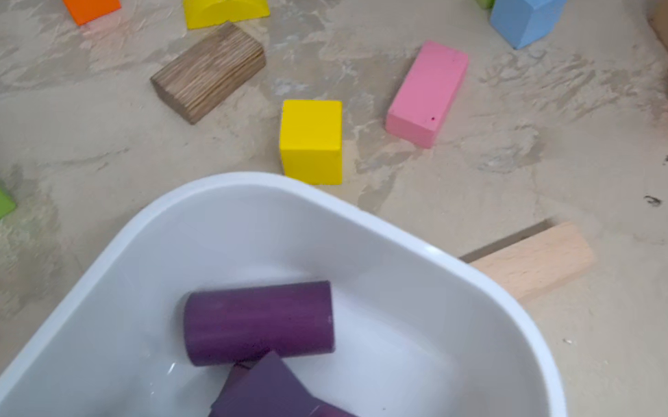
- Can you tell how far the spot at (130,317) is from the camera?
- 0.178 m, roughly.
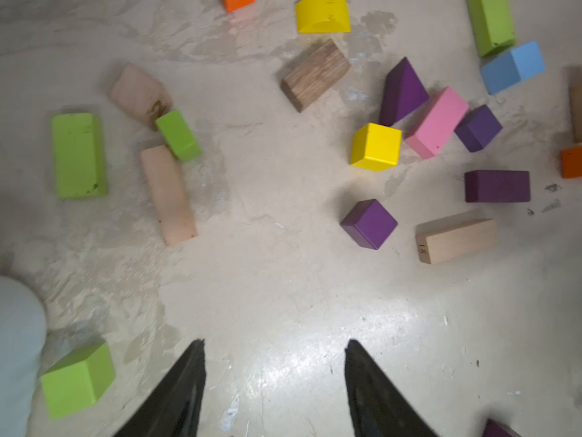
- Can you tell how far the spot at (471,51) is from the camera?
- 0.264 m, roughly.
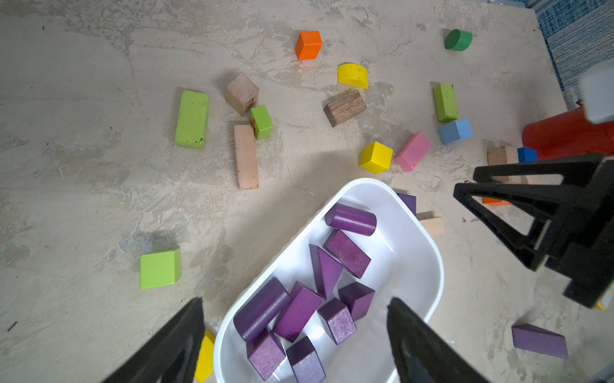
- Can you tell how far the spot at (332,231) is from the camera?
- 0.280 m, roughly.
